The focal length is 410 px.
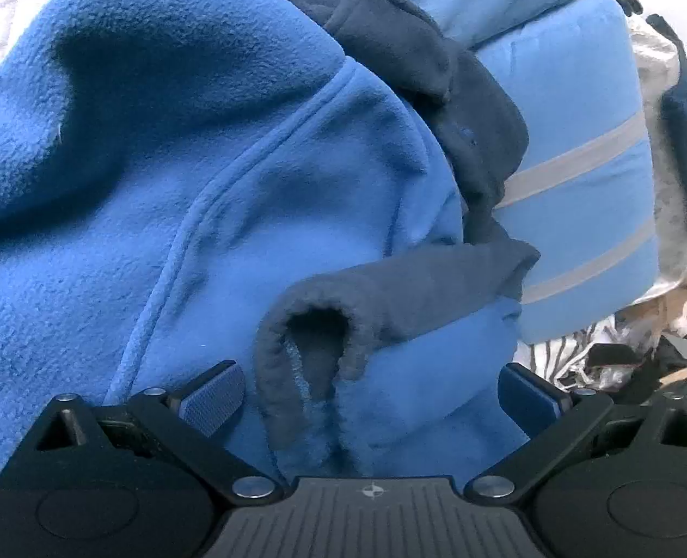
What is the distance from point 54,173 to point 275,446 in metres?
0.12

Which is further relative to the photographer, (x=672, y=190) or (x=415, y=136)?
(x=672, y=190)

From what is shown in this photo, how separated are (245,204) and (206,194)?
0.02m

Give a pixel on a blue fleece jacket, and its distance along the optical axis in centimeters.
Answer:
[129, 194], 12.0 centimeters

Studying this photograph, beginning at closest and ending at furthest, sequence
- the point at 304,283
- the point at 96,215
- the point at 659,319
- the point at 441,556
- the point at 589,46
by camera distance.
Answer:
1. the point at 441,556
2. the point at 96,215
3. the point at 304,283
4. the point at 589,46
5. the point at 659,319

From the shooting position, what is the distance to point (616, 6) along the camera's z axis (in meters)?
0.31

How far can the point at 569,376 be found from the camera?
55.4cm

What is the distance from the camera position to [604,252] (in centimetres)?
46.3

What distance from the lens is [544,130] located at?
1.264ft

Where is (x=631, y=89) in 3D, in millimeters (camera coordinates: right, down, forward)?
(328, -220, 349)

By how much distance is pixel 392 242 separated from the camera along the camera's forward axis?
255 millimetres

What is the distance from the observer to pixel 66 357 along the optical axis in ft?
0.30

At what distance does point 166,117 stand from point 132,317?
64mm

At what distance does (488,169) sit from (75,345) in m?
0.34

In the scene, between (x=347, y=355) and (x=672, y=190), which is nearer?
(x=347, y=355)

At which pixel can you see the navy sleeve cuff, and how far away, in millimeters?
(314, 341), 155 millimeters

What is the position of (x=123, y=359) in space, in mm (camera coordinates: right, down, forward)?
(-66, 24, 108)

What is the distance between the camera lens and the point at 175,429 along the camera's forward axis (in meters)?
0.08

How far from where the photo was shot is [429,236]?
0.27 metres
